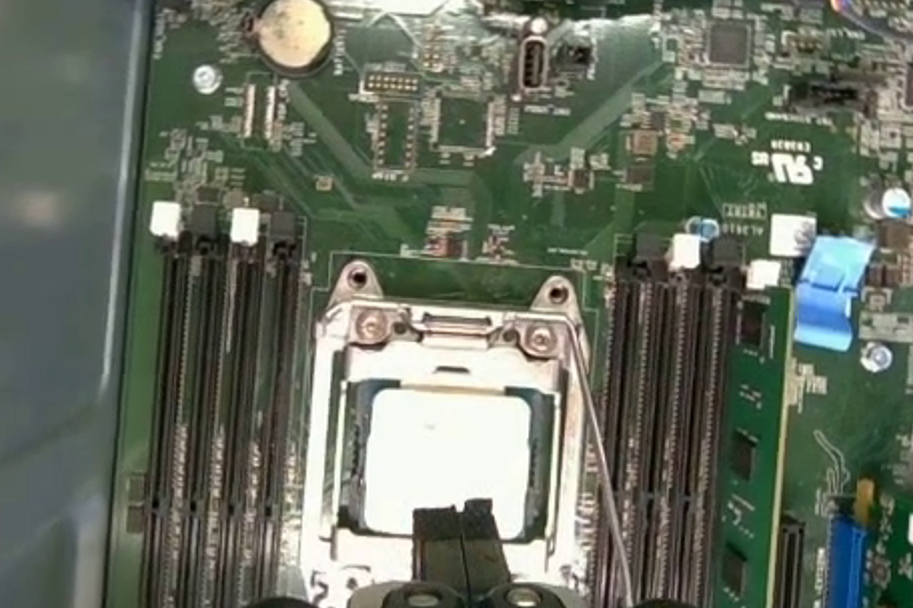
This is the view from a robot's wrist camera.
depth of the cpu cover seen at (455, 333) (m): 0.22
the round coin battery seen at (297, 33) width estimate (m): 0.02
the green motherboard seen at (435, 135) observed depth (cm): 22
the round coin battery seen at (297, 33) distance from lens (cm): 22
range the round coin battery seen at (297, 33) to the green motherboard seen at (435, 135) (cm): 5
